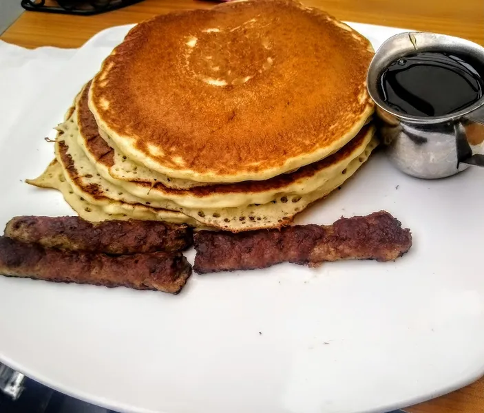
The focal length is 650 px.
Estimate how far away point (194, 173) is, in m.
0.271
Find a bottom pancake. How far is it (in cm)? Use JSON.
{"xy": [98, 210], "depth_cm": 29.7}
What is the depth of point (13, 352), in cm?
25.6
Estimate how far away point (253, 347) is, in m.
0.253
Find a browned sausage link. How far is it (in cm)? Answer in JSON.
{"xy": [303, 244], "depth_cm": 27.2}
